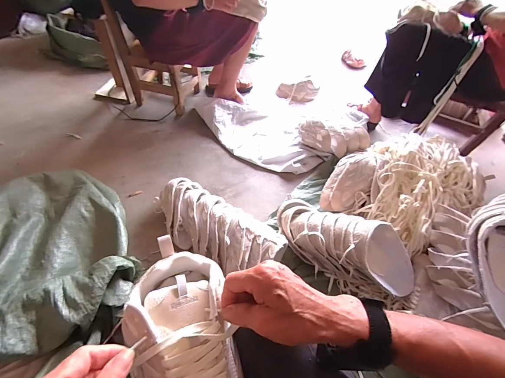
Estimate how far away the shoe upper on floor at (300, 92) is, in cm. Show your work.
Endpoints: (275, 94), (319, 88)
True size ≈ 25.5 cm
Size in pixels = √((319 − 275)² + (94 − 88)²) = 44 px
Focal length ≈ 260 px
Distance from the camera = focal length × true size / size in pixels = 260 × 25.5 / 44 = 150.7 cm
